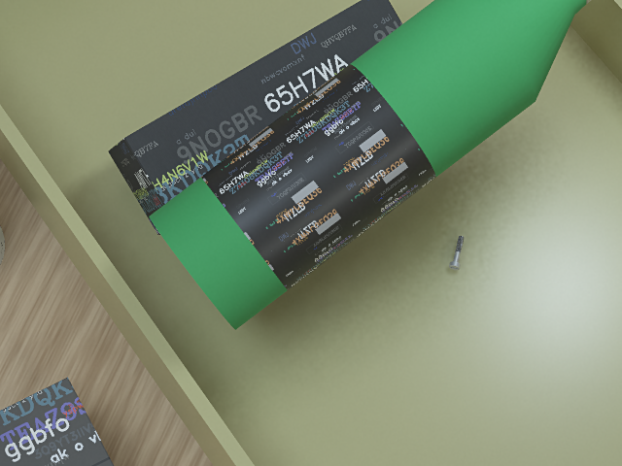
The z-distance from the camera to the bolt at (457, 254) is 118.6cm.
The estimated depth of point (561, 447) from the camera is 113.4cm.
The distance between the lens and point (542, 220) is 120.4cm.
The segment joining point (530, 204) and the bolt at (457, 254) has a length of 6.6cm.
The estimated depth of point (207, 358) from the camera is 115.8cm.
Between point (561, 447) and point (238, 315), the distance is 23.0cm.
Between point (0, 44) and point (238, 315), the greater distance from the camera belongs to point (0, 44).
